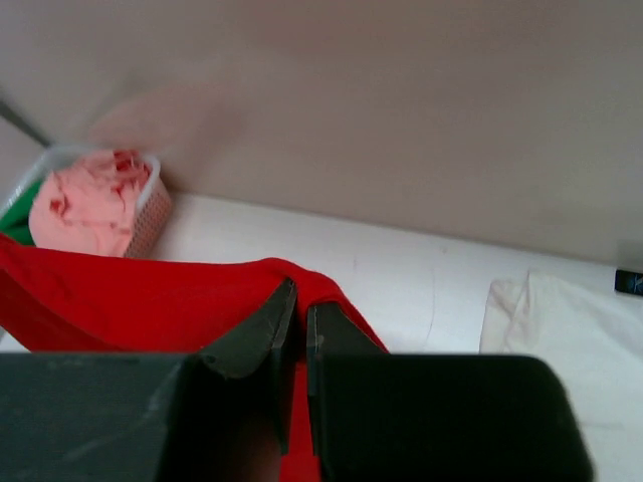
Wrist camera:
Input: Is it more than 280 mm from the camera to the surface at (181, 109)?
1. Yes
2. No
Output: 1. Yes
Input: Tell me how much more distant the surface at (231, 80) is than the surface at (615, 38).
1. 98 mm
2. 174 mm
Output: 2. 174 mm
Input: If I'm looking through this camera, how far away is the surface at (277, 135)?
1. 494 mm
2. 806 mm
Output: 1. 494 mm
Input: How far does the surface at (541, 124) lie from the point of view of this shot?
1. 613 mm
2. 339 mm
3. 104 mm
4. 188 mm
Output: 2. 339 mm
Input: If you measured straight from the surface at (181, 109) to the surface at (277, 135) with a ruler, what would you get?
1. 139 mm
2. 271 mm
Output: 1. 139 mm
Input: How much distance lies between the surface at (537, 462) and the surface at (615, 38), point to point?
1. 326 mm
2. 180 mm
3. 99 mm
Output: 1. 326 mm
